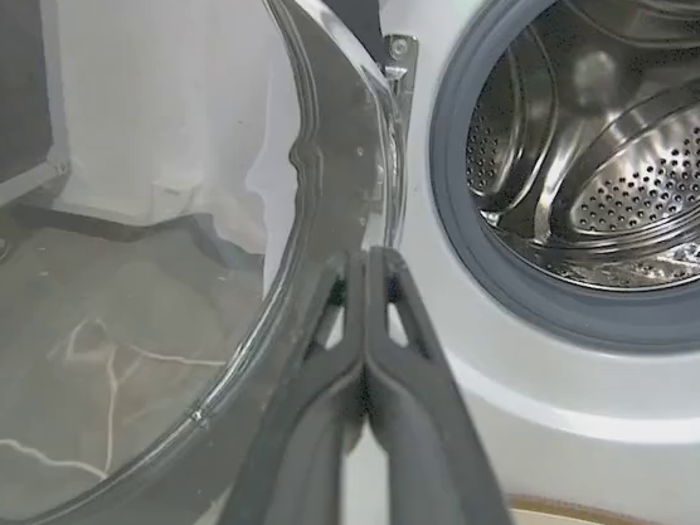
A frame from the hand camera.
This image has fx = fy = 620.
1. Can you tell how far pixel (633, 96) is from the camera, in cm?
about 76.7 centimetres
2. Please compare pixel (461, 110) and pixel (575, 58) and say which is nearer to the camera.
pixel (461, 110)
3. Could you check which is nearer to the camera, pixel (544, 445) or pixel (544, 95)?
pixel (544, 445)
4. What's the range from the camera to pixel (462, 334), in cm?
about 54.5 centimetres
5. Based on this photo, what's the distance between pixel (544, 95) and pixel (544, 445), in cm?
about 45.7 centimetres
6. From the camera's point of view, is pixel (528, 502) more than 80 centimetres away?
no
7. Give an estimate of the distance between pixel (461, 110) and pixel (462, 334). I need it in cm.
about 20.0 centimetres
